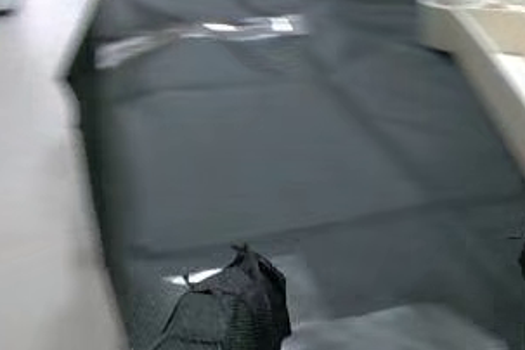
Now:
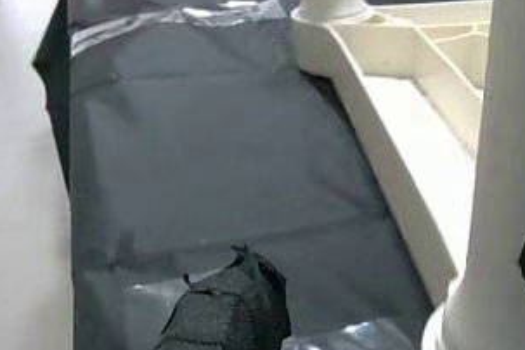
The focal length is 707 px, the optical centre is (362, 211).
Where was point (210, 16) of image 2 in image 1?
[233, 31]
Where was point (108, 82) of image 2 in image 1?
[140, 92]
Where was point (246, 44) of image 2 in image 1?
[272, 57]
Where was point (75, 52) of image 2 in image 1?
[105, 66]
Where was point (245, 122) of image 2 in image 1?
[272, 130]
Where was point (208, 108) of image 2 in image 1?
[237, 117]
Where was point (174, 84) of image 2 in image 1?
[203, 94]
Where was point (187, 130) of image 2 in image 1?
[218, 137]
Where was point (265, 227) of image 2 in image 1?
[296, 226]
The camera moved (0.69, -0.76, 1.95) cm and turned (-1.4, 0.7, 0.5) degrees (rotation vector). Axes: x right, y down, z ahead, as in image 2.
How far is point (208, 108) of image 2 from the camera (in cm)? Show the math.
Same point in image 1: (237, 117)
Lens distortion: small
Corrected for the turn = (237, 117) rotated by (1.4, -0.7, -0.5) degrees = (227, 100)
Disparity in x = 227 - 208 = 19 px
Pixels from centre = 227 - 362 = -135 px
Depth = (focal length * move right - pixels from centre * move ahead) / disparity = (707 * 0.69 - (-135) * 1.95) / 19 = (487.83 - (-263.25)) / 19 = 751.08 / 19 = 39.5 cm
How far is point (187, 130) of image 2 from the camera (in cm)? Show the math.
Same point in image 1: (218, 137)
Lens distortion: small
Corrected for the turn = (218, 137) rotated by (1.4, -0.7, -0.5) degrees = (208, 121)
Disparity in x = 208 - 187 = 21 px
Pixels from centre = 208 - 362 = -154 px
Depth = (focal length * move right - pixels from centre * move ahead) / disparity = (707 * 0.69 - (-154) * 1.95) / 21 = (487.83 - (-300.3)) / 21 = 788.13 / 21 = 37.5 cm
